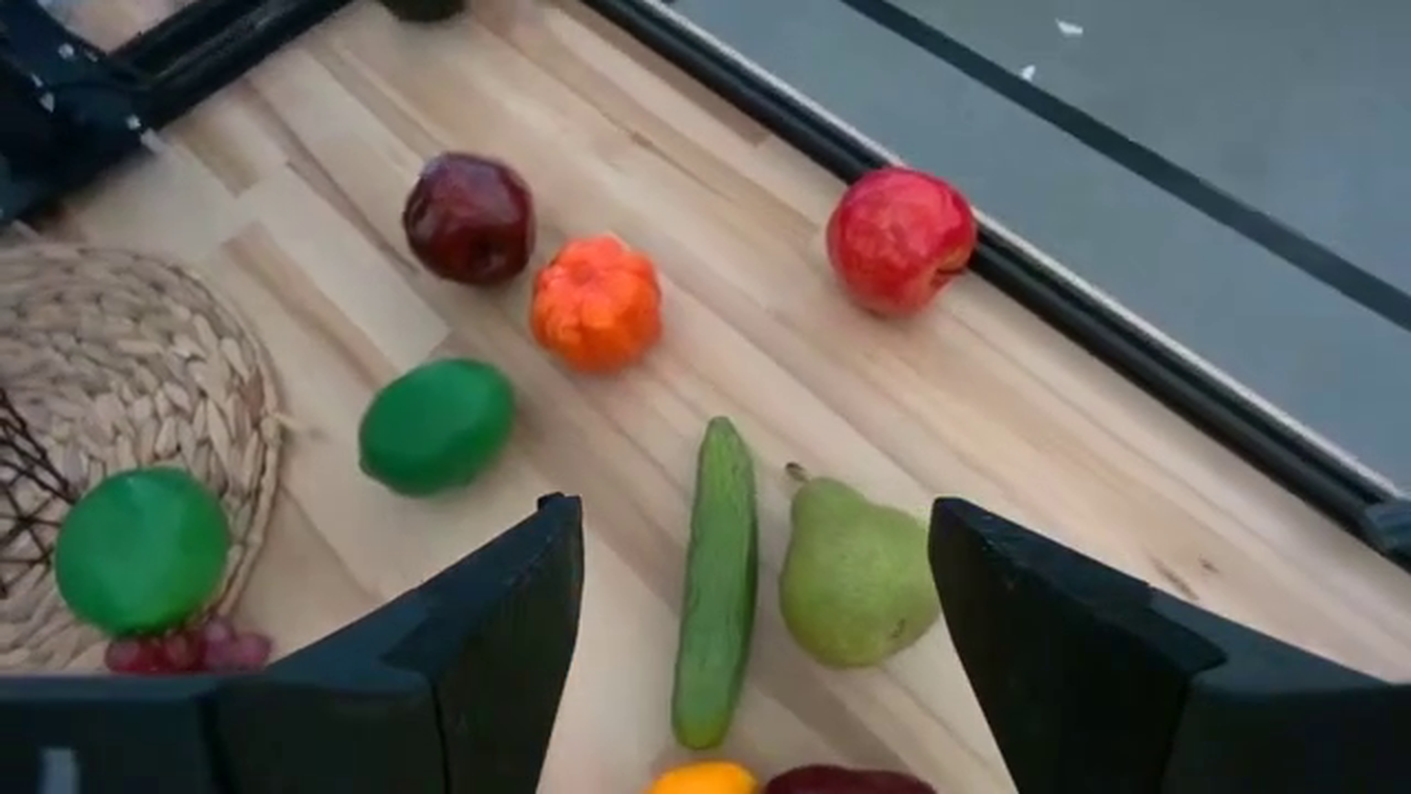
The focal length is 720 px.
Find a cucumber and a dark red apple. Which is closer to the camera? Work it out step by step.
Cucumber: at (722, 554), depth ≈ 35.8 cm
Dark red apple: at (468, 217), depth ≈ 40.8 cm
Compare the depths: 35.8 < 40.8
Answer: cucumber
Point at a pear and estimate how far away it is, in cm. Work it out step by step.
Pixel: (860, 603)
Opposite edges: (856, 666), (866, 499)
Size in the image = √((866 − 856)² + (666 − 499)²) = 167 px
Actual size ≈ 7.7 cm
Depth = focal length × actual size / size in the image = 720 × 7.7 / 167 = 33.2 cm
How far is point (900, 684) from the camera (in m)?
0.359
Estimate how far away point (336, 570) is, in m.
0.399
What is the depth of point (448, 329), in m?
0.455
